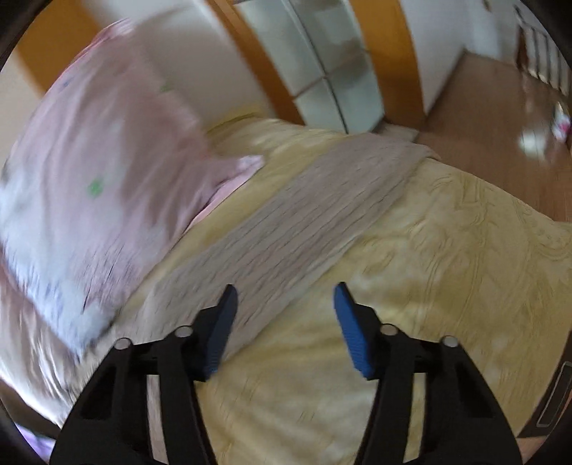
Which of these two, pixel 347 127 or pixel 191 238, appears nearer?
pixel 191 238

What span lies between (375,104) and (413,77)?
34.1 cm

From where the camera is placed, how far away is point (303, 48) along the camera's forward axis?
75.4 centimetres

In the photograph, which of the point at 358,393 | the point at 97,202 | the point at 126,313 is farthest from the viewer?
the point at 126,313

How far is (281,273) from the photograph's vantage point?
17.9 centimetres

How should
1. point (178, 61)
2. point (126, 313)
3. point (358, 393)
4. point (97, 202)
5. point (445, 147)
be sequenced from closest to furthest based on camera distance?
point (358, 393)
point (97, 202)
point (126, 313)
point (178, 61)
point (445, 147)

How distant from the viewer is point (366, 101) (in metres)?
1.129

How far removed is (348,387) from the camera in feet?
0.344

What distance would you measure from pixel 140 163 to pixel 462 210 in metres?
0.323

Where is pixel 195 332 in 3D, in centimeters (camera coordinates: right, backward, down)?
(-3.5, -7.6, 3.9)

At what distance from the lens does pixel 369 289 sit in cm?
13.9

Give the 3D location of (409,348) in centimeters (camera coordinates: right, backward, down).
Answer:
(4.5, -6.2, 4.2)

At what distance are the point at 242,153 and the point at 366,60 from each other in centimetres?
131.5

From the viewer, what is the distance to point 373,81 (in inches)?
43.17

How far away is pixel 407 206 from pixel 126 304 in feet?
1.187

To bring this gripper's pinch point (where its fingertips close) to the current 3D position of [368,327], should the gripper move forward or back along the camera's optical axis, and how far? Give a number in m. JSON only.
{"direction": "back", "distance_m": 0.050}

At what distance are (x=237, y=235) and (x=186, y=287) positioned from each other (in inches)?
3.18

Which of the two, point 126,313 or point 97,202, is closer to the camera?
point 97,202

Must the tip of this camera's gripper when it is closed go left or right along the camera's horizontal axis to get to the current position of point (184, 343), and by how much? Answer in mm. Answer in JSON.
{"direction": "left", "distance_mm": 38}

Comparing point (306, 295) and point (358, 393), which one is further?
point (306, 295)

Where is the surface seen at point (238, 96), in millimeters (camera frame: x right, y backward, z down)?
(-102, -408, -296)

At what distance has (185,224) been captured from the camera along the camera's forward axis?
25.3 centimetres

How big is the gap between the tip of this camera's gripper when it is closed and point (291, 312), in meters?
0.036

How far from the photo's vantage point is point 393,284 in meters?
0.133

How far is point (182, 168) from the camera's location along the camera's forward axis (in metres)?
0.251

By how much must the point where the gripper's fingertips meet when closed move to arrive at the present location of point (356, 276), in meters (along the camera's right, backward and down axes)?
(0.049, -0.020, -0.005)

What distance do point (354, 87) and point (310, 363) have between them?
1.355 metres
